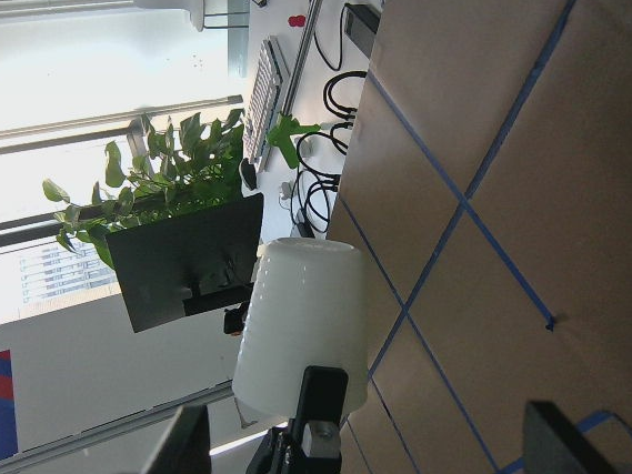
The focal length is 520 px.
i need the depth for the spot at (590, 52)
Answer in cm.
37.7 centimeters.
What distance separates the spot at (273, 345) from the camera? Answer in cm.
33.3 centimeters.
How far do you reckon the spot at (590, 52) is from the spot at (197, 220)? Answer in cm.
79.9 centimeters.
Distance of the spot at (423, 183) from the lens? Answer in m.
0.625 meters.
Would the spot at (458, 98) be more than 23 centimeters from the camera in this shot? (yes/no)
Yes.
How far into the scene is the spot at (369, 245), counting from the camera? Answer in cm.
80.9 centimeters.
